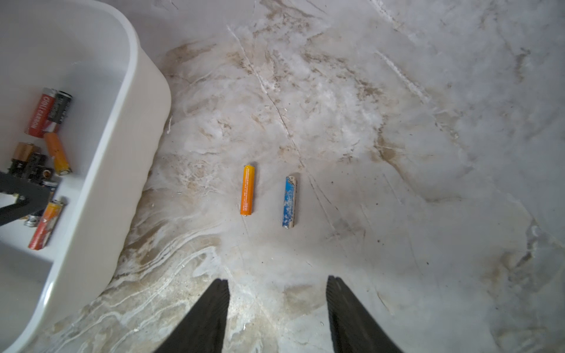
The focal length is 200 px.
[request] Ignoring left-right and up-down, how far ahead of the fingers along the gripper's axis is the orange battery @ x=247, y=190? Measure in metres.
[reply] 0.093 metres.
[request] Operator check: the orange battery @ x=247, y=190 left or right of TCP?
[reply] Left.
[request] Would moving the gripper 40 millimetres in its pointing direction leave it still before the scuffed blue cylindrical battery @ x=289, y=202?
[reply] Yes.
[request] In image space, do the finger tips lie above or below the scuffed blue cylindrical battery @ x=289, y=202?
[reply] Below.
